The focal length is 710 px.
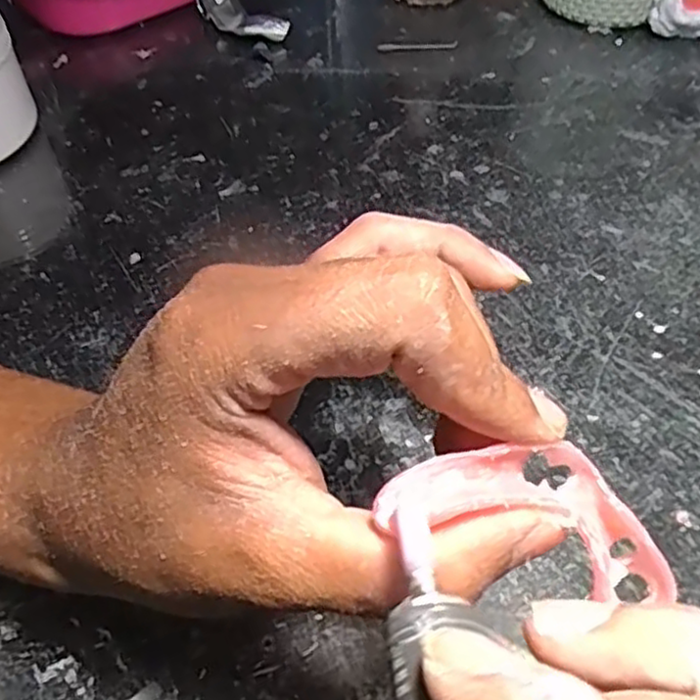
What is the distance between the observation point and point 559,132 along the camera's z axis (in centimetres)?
38.1

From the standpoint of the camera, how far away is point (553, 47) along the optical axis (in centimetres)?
43.4

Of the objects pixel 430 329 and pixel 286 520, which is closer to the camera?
pixel 430 329

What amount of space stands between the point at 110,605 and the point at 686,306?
0.254m

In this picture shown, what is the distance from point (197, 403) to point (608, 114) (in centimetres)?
33.2

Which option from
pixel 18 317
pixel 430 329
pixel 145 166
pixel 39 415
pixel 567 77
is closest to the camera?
pixel 430 329

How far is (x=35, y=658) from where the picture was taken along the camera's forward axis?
0.221 metres

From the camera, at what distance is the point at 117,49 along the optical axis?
0.444m

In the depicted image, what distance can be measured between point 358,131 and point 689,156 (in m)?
0.170

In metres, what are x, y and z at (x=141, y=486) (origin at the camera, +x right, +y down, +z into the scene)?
(-0.045, 0.029, 0.151)

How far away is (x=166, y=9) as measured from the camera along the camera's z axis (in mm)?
470

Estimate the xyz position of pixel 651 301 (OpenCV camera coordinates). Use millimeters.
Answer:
(128, -21, 310)

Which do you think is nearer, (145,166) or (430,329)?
(430,329)

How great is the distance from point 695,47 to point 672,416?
278 mm

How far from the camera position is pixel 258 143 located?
377 millimetres

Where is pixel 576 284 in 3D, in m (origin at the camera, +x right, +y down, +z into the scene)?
(0.098, -0.029, 0.315)

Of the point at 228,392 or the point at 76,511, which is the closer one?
the point at 228,392

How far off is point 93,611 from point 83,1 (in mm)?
404

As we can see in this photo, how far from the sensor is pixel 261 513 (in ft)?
0.484

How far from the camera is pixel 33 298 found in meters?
0.312

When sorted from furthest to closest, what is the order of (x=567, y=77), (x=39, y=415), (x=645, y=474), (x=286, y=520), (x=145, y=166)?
1. (x=567, y=77)
2. (x=145, y=166)
3. (x=645, y=474)
4. (x=39, y=415)
5. (x=286, y=520)

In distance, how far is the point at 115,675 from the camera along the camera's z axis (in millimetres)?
219
